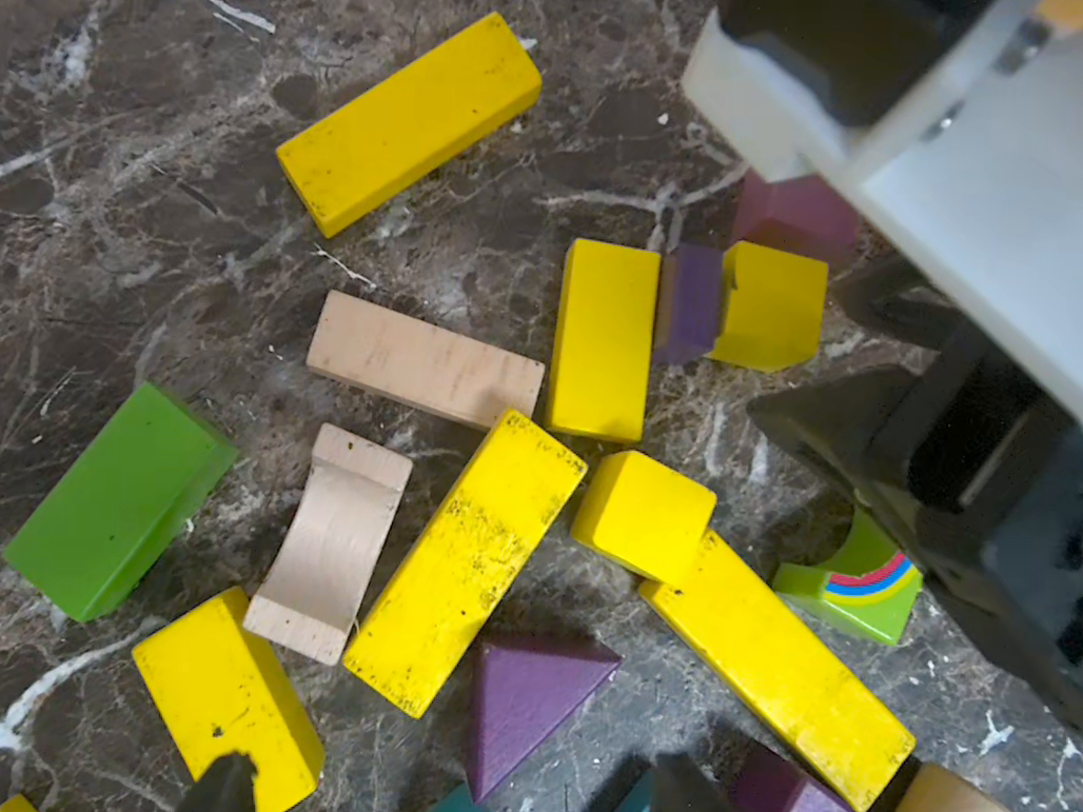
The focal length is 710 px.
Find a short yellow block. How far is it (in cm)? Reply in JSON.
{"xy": [229, 702], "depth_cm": 19.9}
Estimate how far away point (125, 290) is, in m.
0.24
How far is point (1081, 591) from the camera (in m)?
0.11
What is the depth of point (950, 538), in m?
0.11
